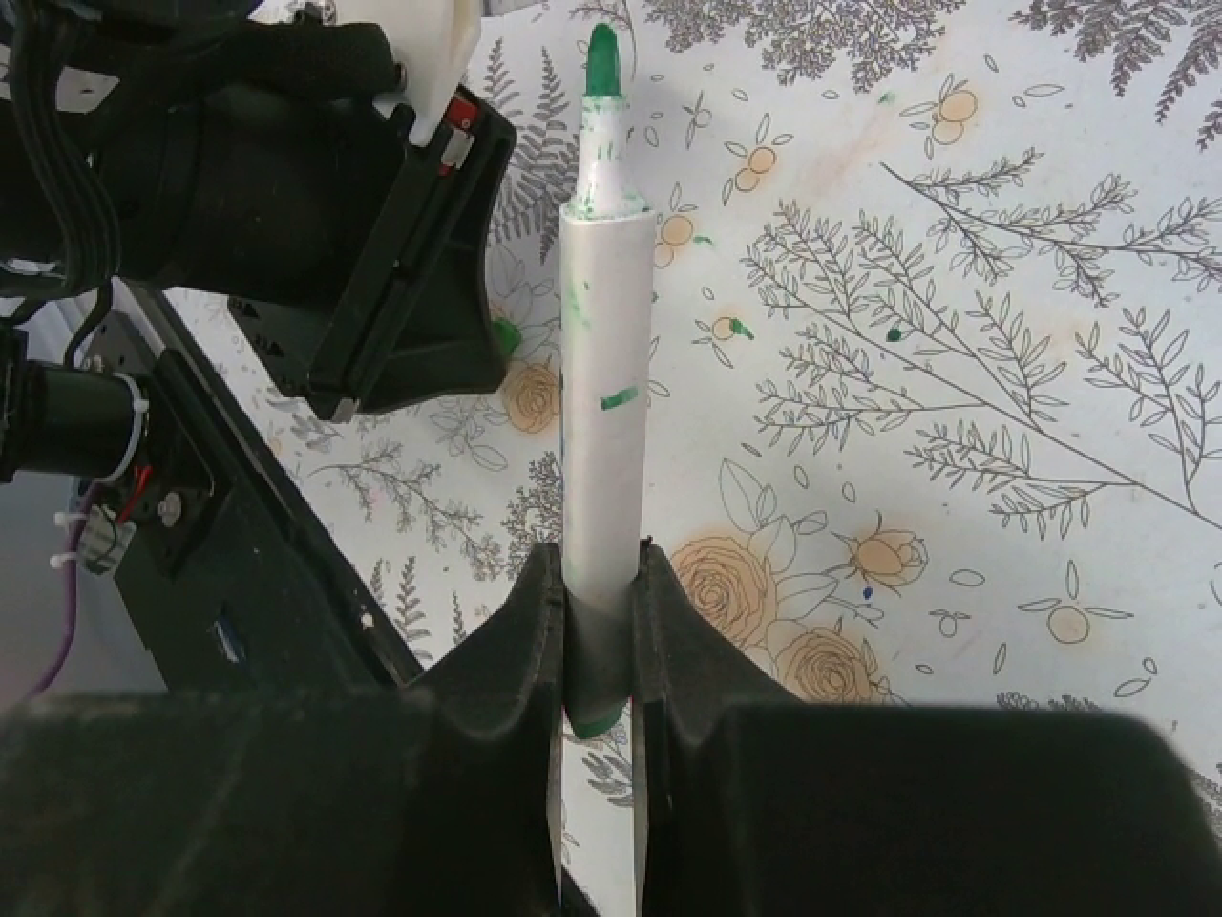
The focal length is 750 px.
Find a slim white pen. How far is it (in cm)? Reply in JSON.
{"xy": [608, 218], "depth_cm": 9.3}
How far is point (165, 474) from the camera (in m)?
0.42
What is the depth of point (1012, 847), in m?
0.03
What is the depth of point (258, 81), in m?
0.17
